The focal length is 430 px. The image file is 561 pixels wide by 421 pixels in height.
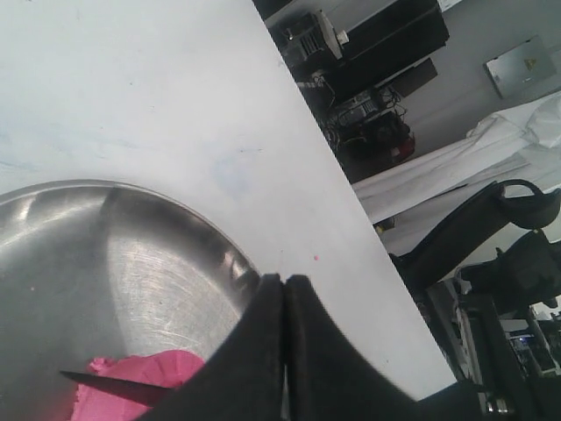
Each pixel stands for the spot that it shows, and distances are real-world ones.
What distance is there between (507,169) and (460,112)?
5.599ft

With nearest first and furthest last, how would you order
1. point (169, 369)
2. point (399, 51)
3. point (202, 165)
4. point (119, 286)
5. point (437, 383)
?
point (169, 369), point (119, 286), point (202, 165), point (437, 383), point (399, 51)

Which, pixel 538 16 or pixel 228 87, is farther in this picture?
pixel 538 16

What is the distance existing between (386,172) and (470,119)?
1842mm

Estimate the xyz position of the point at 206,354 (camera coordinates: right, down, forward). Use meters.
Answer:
(-0.043, 0.096, 0.253)

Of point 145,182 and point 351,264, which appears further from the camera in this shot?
point 351,264

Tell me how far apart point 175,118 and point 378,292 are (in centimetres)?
36.6

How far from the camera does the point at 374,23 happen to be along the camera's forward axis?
10.549 ft

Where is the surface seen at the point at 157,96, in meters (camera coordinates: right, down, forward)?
(-0.093, -0.071, 0.328)

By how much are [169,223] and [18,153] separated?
8.7 centimetres

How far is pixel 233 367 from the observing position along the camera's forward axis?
0.073m

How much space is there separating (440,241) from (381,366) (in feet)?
2.216

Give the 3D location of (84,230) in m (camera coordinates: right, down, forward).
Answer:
(-0.095, 0.019, 0.211)

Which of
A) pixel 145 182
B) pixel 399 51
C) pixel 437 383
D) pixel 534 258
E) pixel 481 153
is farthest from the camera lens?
pixel 399 51

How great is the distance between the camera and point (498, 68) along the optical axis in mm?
3660

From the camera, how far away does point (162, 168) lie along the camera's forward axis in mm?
296

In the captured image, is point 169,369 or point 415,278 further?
point 415,278

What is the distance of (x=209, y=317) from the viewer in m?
0.269

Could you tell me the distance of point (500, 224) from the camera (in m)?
1.210

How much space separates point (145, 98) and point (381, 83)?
3.590 m

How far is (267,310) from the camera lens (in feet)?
0.306

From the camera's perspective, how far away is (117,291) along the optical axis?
22.1 centimetres

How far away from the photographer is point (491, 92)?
12.208 ft
